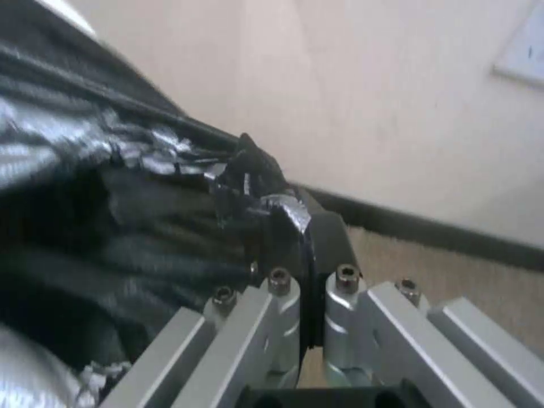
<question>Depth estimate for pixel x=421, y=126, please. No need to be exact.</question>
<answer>18 in</answer>
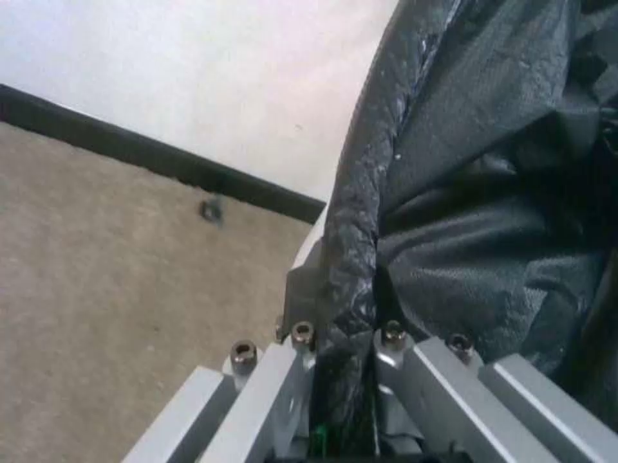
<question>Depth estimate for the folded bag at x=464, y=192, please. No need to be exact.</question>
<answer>6 in</answer>
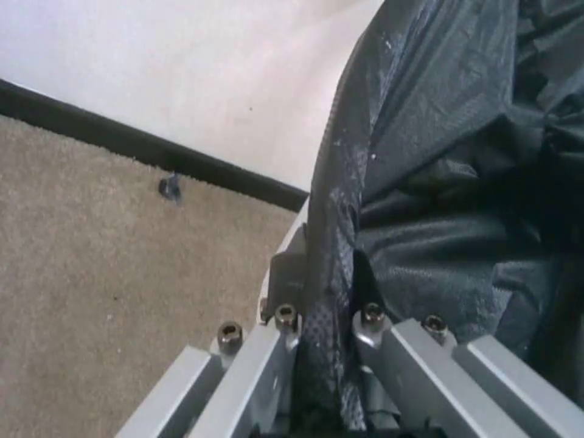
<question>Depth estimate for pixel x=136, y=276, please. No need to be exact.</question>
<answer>19 in</answer>
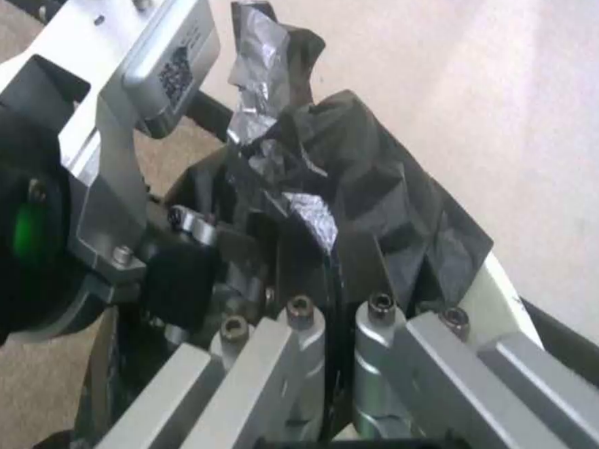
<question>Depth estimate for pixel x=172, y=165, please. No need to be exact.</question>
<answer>22 in</answer>
